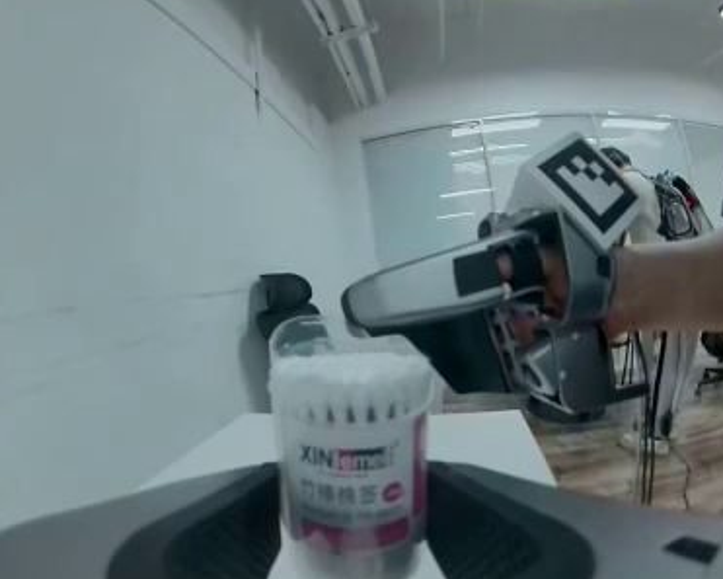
Query: I'd like to know which is nearer the camera: pixel column 349, row 176 or the cotton swab container @ column 353, row 476.
Result: the cotton swab container @ column 353, row 476
Query: how far away is pixel column 343, row 172 from the camera in this shot
(Unit: metres)
Result: 2.82 metres
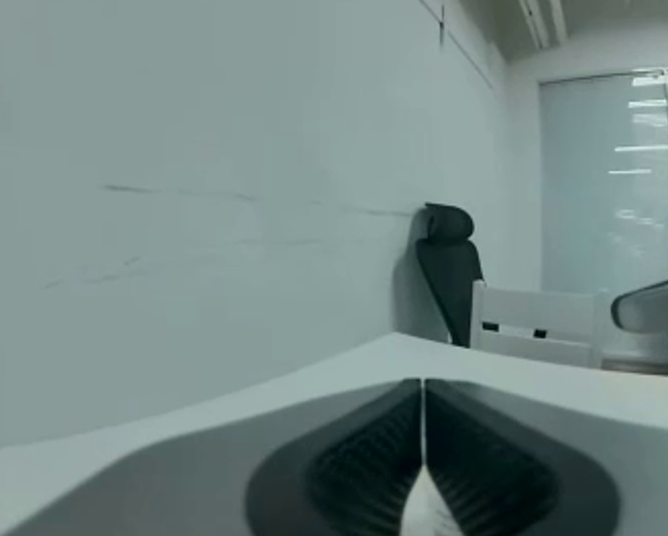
Query: I'd like to know which is nearer the camera: pixel column 616, row 172 or pixel column 442, row 282.
Result: pixel column 442, row 282
Query: how far away is pixel column 508, row 135 from the camera in this shot
(Unit: metres)
Result: 2.20 metres
